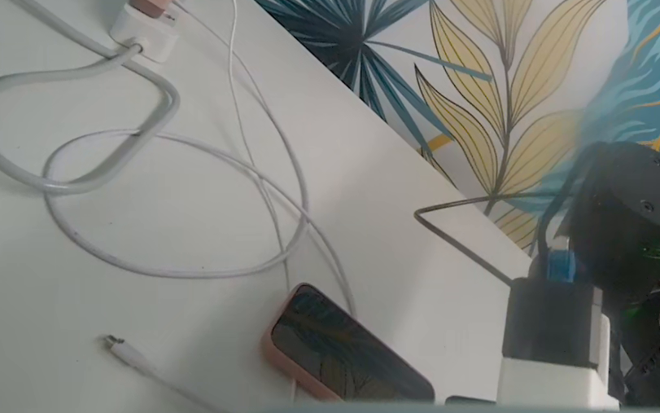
In camera coordinates, pixel (333, 384) has a depth of 42.9 centimetres.
In this image, the depth of pixel (655, 271) is roughly 22.9 centimetres.
From where the picture was taken, pixel (196, 343) is about 41.3 centimetres away.
Comparing pixel (636, 100) and pixel (412, 362), the smaller distance from the camera belongs to pixel (412, 362).
The distance from the camera to pixel (133, 114) is 52.6 centimetres.
Along the camera's viewing axis, pixel (114, 190) is 46.1 centimetres out.
Measured point to point, pixel (655, 271) and pixel (636, 100) are 56.0 centimetres apart.
